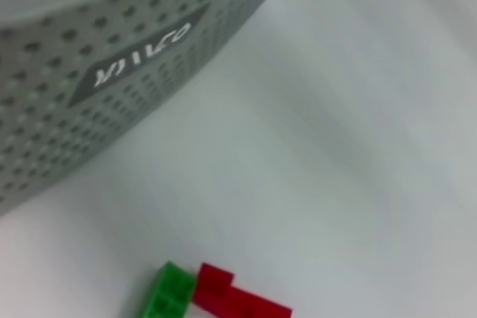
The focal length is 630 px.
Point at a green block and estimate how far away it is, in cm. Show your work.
Location: (164, 301)
Endpoints: (146, 296), (185, 312)
Size in pixels = sqrt((185 - 146)**2 + (312 - 296)**2) = 42 px
Actual size ~ 1.8 cm
Depth = focal length * actual size / size in pixels = 630 * 1.8 / 42 = 27.0 cm
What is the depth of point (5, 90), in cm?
14.5
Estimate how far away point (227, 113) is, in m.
0.36
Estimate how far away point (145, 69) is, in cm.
21.2
